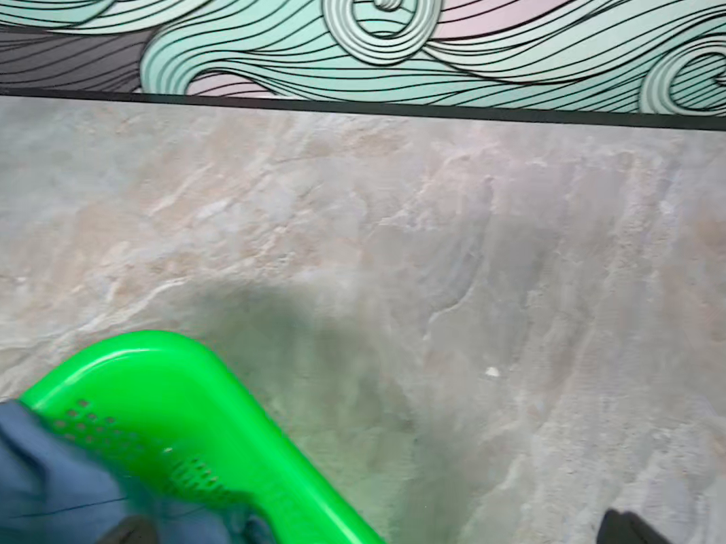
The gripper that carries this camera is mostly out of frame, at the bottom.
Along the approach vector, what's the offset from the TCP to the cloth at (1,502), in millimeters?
83 mm
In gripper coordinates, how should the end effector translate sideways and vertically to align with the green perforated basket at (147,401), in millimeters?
left by 133 mm / down by 95 mm
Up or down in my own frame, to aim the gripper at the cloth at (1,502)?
down
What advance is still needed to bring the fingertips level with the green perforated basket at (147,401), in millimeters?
148 mm
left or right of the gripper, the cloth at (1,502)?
left
